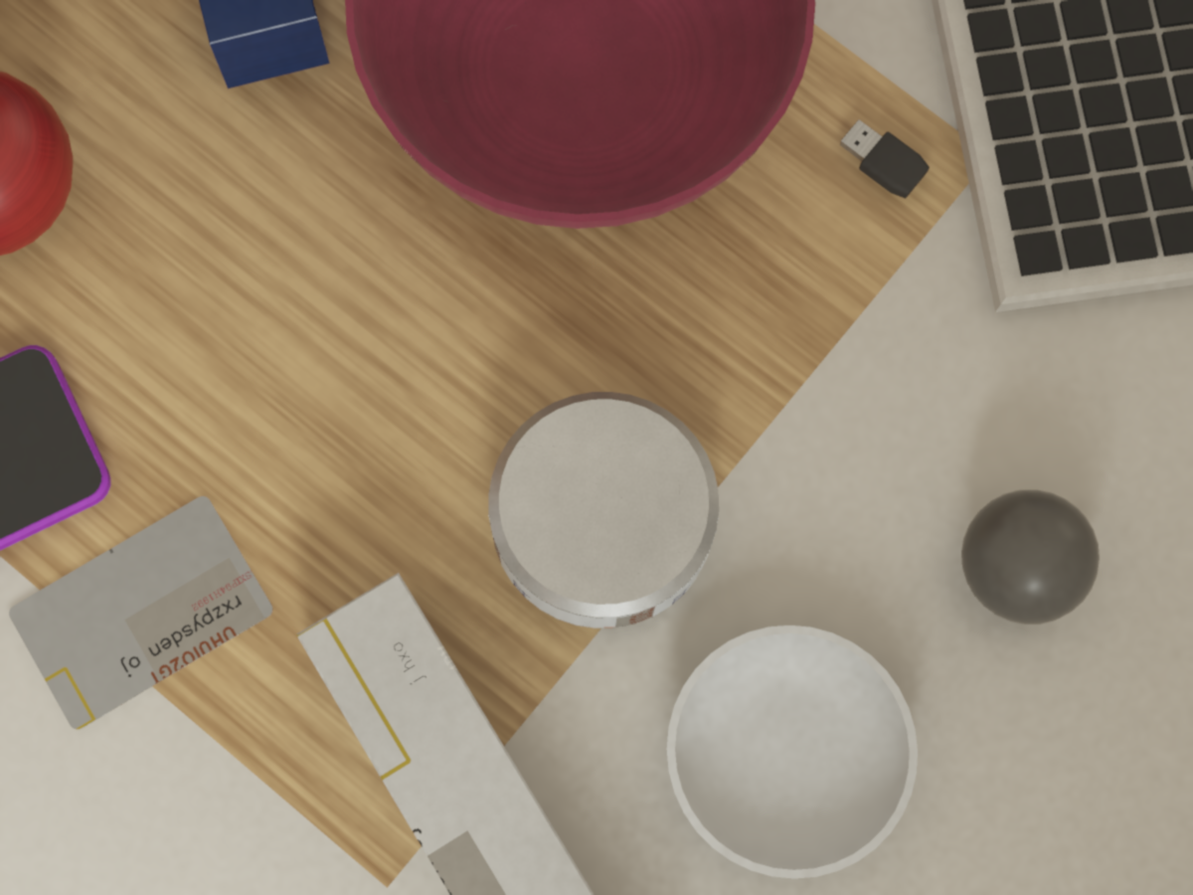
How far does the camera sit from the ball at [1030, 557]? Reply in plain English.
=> About 70.3 cm.
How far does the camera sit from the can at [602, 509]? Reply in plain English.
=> It's 71.9 cm away.
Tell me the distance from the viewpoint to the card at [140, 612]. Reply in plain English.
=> Roughly 74.2 cm.
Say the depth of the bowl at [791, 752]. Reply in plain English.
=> The depth is 73.0 cm.
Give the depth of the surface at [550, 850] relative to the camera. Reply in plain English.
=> Estimated at 68.8 cm.
